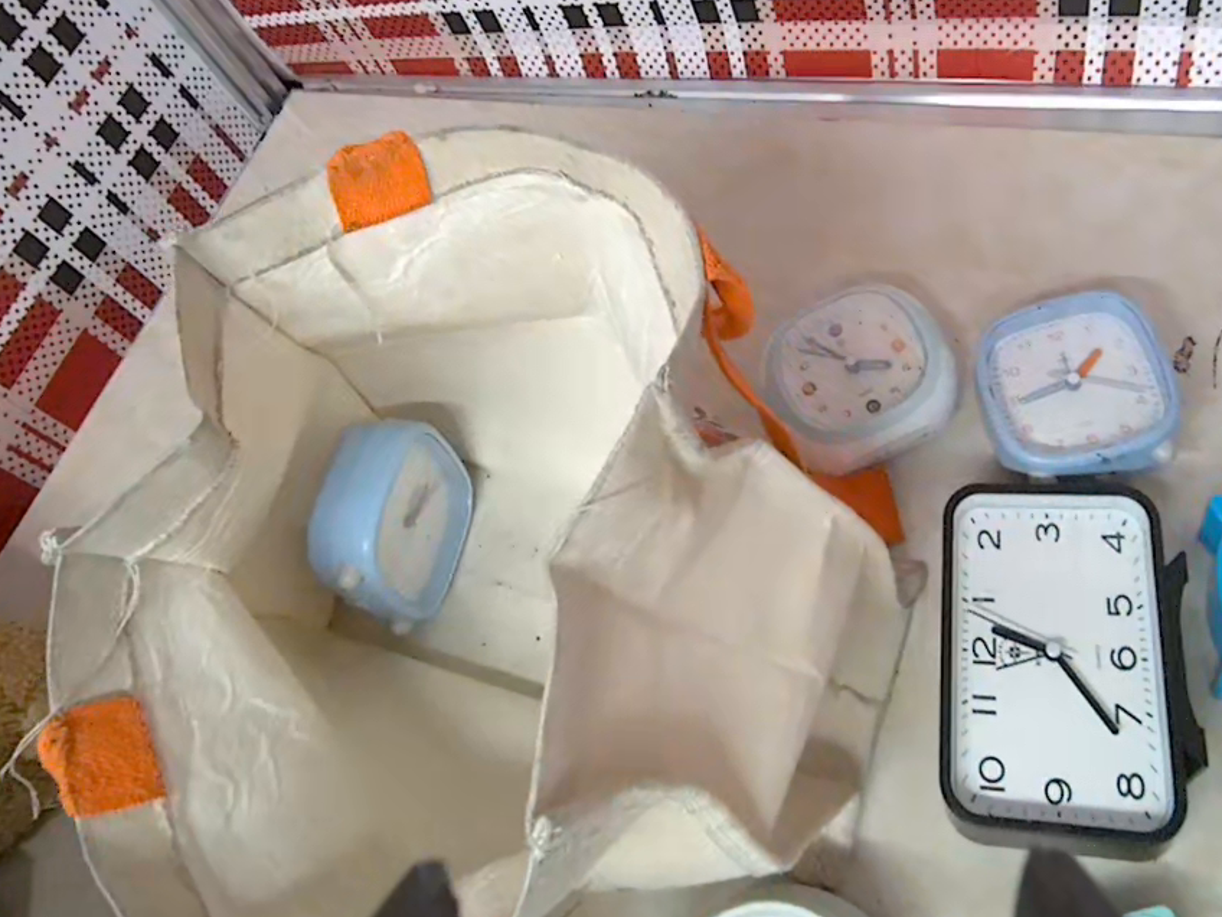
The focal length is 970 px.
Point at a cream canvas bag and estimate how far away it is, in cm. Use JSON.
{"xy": [626, 718], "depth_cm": 31.7}
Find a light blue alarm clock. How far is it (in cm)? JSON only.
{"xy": [385, 531], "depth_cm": 50.7}
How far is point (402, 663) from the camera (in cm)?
54.6
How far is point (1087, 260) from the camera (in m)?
0.566
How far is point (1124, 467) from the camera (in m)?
0.472
